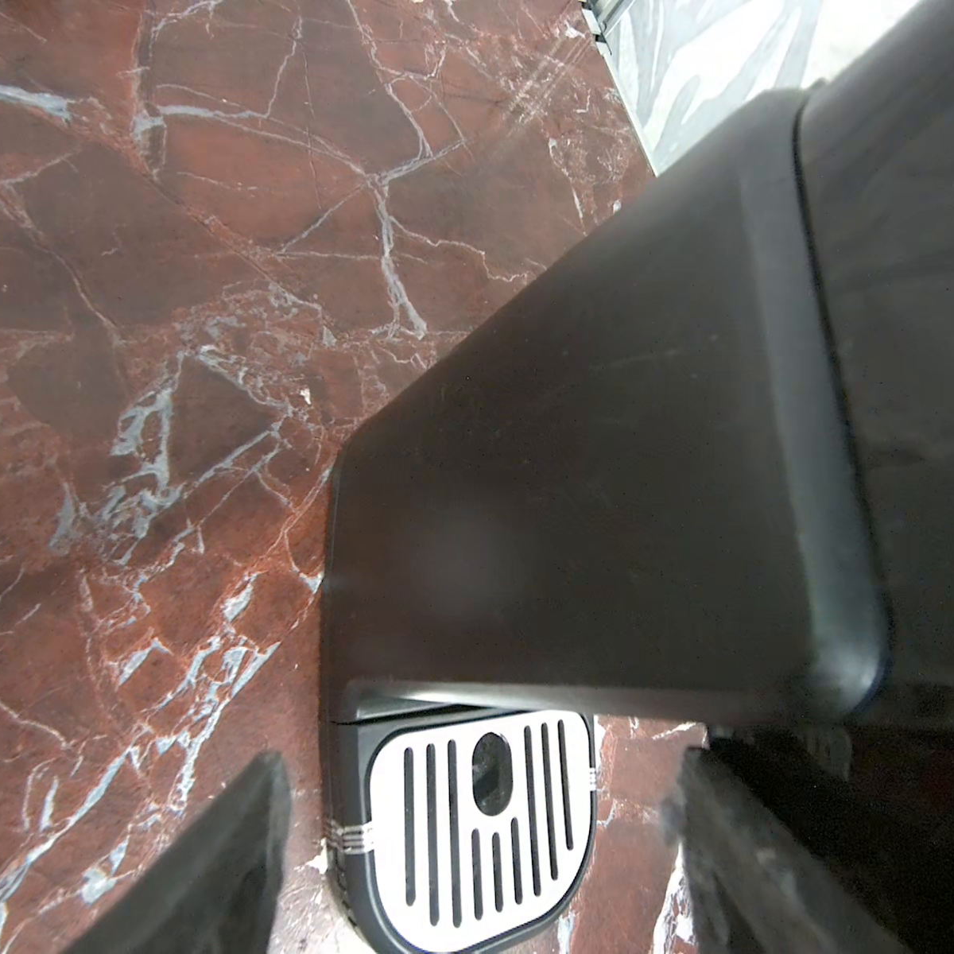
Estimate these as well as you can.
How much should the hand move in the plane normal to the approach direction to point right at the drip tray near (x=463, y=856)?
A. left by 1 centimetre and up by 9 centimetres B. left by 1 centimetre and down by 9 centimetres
B.
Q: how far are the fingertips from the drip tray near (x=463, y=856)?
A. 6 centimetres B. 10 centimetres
B.
